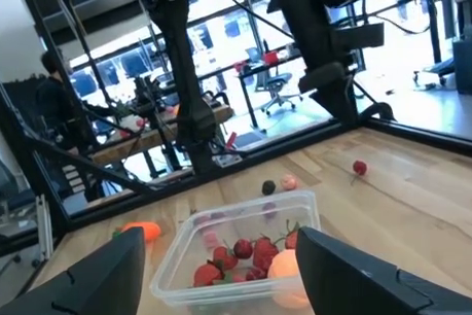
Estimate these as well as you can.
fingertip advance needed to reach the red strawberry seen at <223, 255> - 25.4 centimetres.
